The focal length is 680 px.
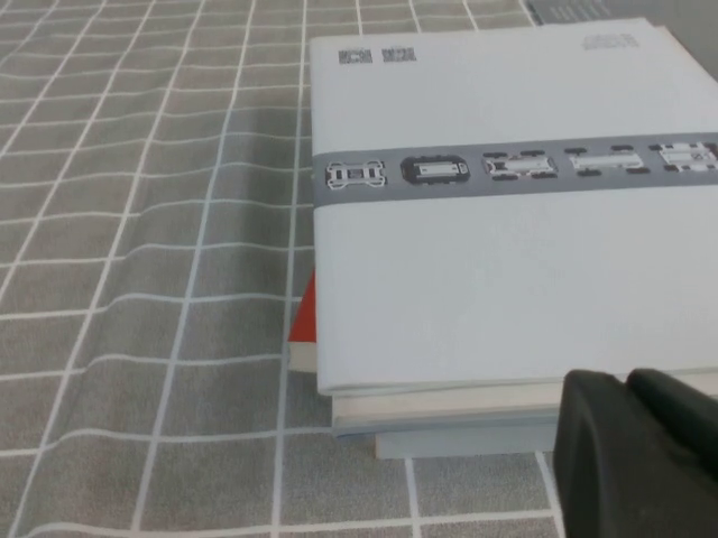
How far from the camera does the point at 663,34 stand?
16.25 inches

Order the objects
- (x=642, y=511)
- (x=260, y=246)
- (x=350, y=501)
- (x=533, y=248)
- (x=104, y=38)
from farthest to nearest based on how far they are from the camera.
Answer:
1. (x=104, y=38)
2. (x=260, y=246)
3. (x=533, y=248)
4. (x=350, y=501)
5. (x=642, y=511)

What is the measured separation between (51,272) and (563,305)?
0.252 metres

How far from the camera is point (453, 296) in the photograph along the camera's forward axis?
9.43 inches

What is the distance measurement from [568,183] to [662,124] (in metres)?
0.074

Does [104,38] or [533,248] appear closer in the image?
[533,248]

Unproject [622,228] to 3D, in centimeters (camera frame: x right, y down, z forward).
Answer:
(10.5, -2.0, 26.7)

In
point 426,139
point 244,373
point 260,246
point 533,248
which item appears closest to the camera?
point 533,248

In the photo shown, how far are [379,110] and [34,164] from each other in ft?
0.758

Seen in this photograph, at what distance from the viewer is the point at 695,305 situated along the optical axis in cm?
23.5

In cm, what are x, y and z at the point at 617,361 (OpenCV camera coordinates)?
(8.4, 2.7, 21.8)

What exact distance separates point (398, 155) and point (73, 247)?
181 mm

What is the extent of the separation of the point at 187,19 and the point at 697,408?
0.604 m

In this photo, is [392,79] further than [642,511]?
Yes

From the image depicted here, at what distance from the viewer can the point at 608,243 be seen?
0.260 metres

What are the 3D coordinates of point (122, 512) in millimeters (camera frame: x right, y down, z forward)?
(-80, 82, 239)

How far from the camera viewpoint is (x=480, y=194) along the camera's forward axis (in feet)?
0.937

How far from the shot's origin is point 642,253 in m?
0.256

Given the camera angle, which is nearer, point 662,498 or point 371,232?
point 662,498

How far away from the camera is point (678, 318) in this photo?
231 mm

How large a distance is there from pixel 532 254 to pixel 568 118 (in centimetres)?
11.2

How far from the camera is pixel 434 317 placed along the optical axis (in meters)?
0.232

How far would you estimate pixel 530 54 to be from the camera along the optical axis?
39.6 cm
